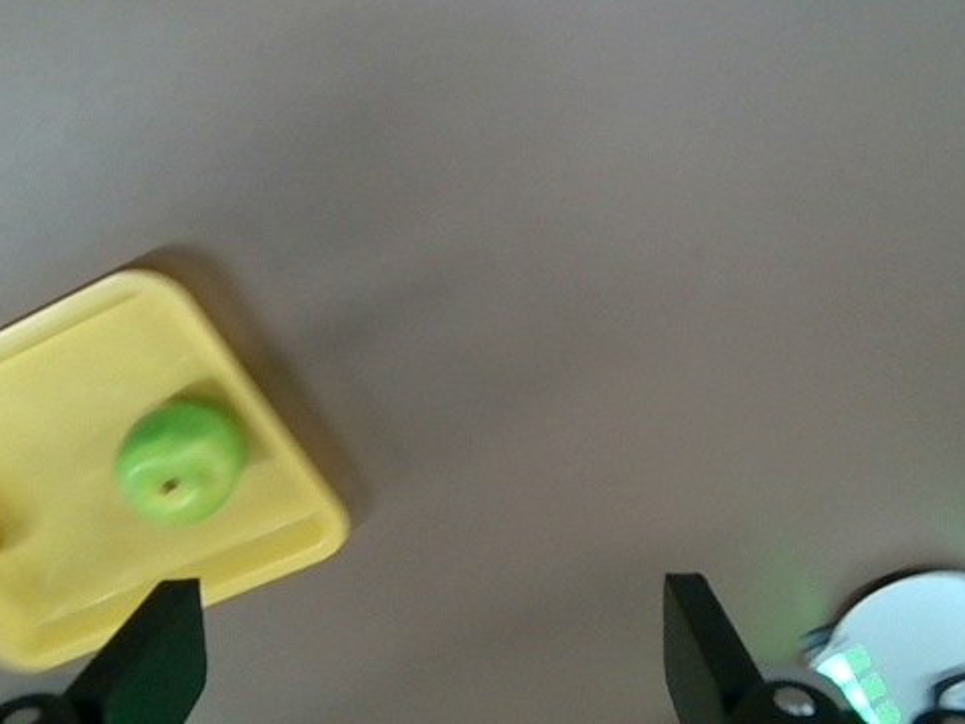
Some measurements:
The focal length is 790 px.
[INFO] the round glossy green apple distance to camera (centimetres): 50.5
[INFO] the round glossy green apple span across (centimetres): 8.4
